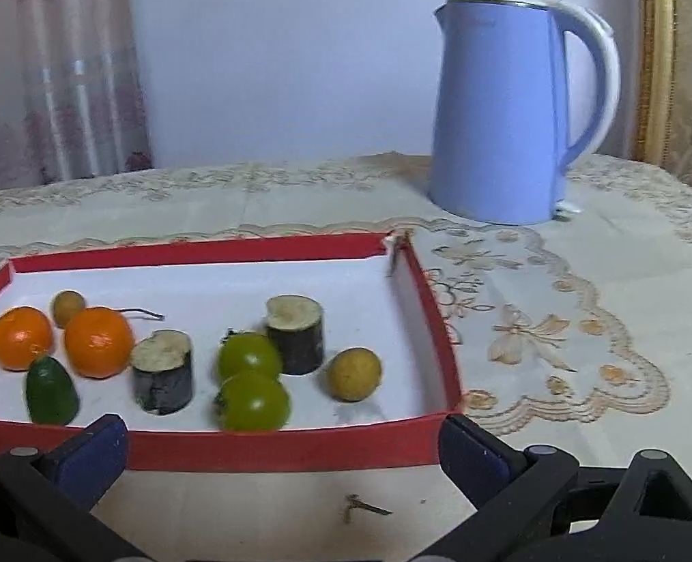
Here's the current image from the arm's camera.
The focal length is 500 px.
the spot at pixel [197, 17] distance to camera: 1.149 metres
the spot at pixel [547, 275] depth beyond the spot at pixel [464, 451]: 0.298 metres
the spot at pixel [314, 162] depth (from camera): 0.692 metres
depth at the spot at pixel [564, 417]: 0.263 metres
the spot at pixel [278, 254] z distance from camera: 0.382 metres
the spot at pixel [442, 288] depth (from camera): 0.387 metres
